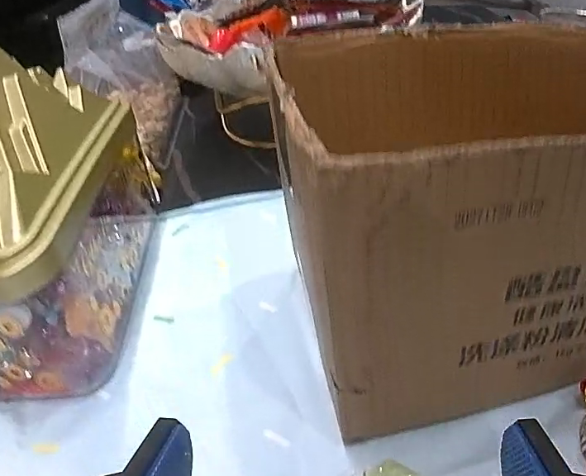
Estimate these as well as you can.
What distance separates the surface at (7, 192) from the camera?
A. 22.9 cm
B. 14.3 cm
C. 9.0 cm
A.
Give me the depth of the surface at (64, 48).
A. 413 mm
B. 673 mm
A.
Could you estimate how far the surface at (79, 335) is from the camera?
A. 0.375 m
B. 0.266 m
B.
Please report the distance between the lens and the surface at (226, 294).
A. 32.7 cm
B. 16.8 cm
A.
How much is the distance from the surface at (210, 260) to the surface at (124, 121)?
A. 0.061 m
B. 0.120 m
B.
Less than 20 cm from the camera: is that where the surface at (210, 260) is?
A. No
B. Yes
A.
